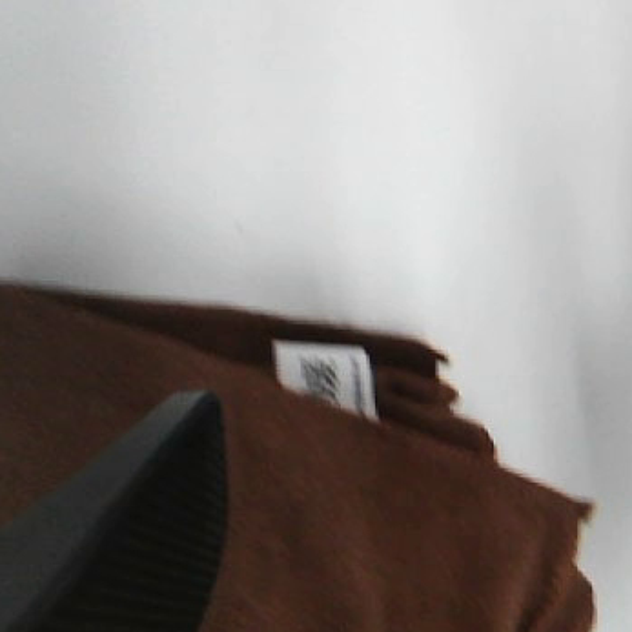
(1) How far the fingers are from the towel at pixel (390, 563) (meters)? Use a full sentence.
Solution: The separation between the fingertips and the towel measures 0.119 meters.
